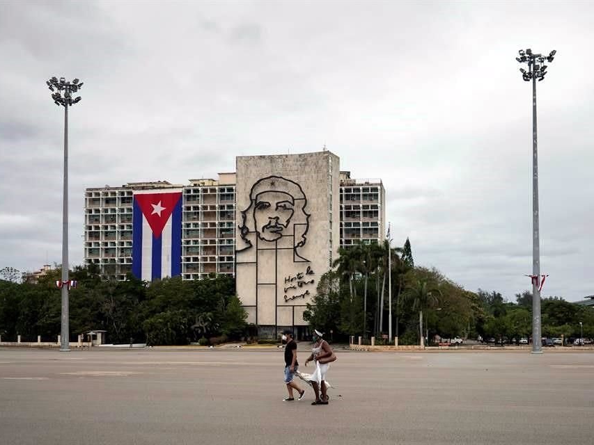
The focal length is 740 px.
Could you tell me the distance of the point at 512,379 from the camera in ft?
76.0

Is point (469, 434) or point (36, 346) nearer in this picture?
point (469, 434)

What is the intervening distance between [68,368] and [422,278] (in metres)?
54.1

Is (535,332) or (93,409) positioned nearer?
(93,409)

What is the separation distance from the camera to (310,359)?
56.3 feet

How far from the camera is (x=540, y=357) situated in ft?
129

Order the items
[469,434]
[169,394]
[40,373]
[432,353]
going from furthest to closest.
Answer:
[432,353] > [40,373] > [169,394] > [469,434]

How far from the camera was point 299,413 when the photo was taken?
15.2 m

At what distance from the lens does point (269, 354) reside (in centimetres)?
4841

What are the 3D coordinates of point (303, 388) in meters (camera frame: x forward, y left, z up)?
(20.79, -0.20, -4.68)

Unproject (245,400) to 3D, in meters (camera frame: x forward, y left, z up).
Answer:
(17.32, 1.21, -4.20)

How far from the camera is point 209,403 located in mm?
16699

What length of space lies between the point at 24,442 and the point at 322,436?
4894mm

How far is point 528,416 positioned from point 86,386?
1250 cm

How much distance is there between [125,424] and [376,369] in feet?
53.8

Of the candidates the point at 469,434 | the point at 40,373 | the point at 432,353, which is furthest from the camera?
the point at 432,353

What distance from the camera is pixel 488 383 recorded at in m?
21.5

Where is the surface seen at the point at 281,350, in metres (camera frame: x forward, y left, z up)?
(57.52, 1.20, -10.03)

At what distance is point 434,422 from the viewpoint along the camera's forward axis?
13.7m

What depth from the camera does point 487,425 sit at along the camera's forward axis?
524 inches

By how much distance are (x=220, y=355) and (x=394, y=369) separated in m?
18.1

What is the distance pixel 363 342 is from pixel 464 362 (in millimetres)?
40611

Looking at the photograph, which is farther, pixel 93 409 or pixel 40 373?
pixel 40 373
